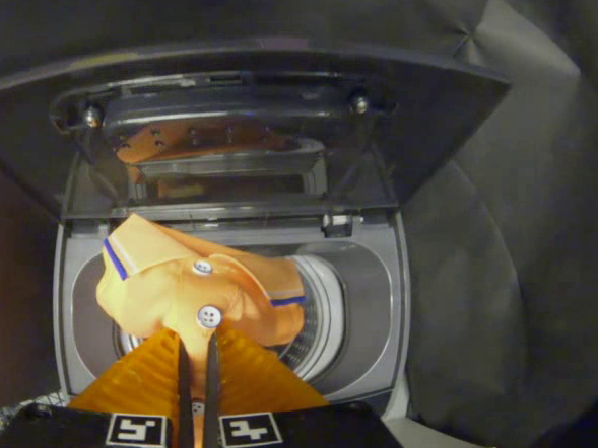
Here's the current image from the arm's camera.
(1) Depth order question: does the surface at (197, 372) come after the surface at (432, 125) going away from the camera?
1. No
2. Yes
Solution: 1
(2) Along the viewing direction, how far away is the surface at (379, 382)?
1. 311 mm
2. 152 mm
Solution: 1
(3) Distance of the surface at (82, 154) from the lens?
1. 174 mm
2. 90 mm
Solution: 1
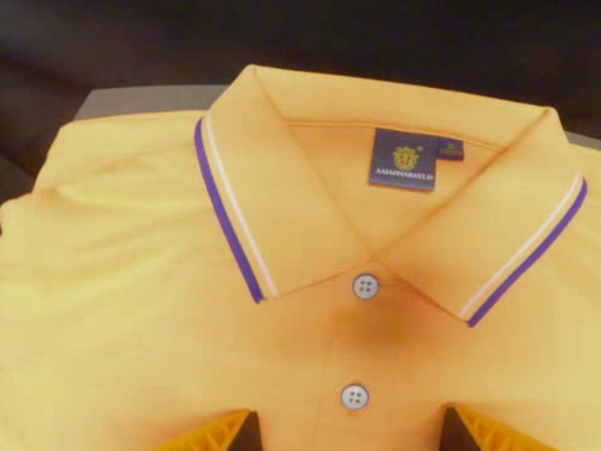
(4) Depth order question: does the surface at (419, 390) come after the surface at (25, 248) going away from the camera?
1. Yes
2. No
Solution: 2
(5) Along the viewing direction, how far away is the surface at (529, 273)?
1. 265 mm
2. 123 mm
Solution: 2
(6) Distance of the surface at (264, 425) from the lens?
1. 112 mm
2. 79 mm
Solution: 1
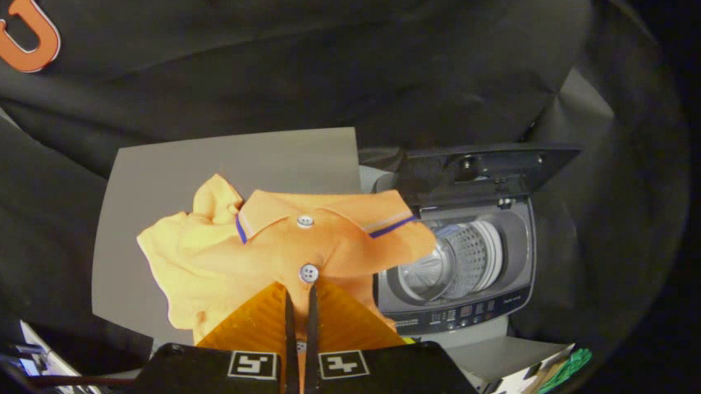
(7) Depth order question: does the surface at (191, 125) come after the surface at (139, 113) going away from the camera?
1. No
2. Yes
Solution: 2
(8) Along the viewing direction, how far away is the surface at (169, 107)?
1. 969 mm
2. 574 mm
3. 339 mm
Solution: 2
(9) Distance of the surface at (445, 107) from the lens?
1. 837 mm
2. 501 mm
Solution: 1
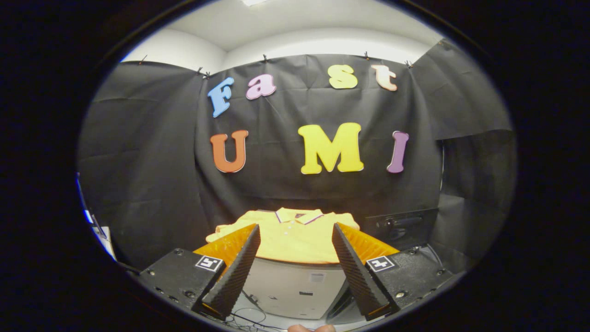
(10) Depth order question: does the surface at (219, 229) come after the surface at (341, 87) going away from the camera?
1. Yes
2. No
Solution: 2
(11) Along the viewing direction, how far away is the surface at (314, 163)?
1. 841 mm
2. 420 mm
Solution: 1
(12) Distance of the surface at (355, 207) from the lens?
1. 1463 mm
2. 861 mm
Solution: 2
